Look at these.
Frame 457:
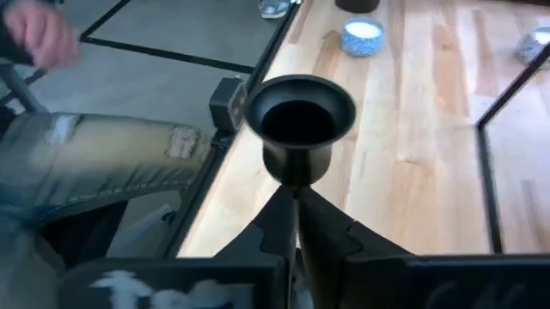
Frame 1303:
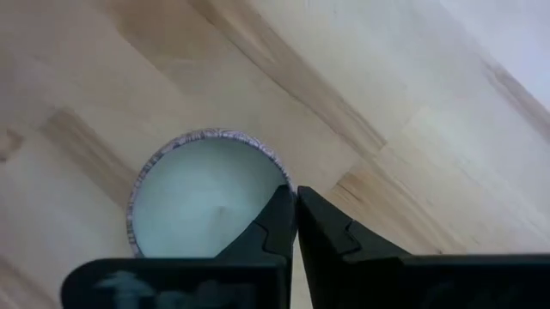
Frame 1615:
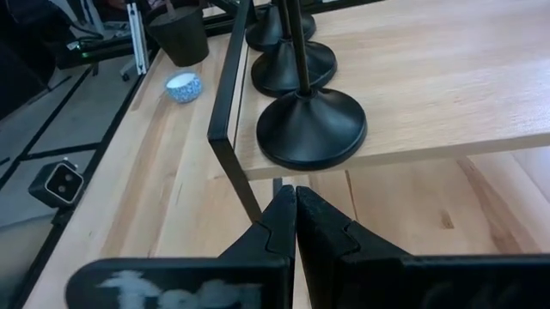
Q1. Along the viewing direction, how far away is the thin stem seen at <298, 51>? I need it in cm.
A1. Depth: 14.3cm.

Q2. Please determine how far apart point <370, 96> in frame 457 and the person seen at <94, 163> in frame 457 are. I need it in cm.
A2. It comes to 47.4cm.

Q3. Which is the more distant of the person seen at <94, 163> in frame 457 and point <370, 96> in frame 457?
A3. I'd go with the person seen at <94, 163> in frame 457.

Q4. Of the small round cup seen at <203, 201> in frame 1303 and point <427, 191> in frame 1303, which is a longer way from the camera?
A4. The more distant is point <427, 191> in frame 1303.

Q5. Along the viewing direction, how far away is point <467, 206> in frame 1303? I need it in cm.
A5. 15.8cm or so.

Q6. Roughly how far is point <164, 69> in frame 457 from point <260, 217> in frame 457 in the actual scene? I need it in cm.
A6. Close to 177.4cm.

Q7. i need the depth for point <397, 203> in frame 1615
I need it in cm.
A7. Depth: 29.0cm.

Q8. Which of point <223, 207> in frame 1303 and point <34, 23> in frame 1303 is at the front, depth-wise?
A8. Going with point <223, 207> in frame 1303.

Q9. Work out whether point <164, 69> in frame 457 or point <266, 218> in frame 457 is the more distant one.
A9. Farther: point <164, 69> in frame 457

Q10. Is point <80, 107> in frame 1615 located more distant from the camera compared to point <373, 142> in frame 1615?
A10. Yes

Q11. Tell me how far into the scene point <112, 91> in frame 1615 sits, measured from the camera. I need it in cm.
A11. 223.8cm, roughly.

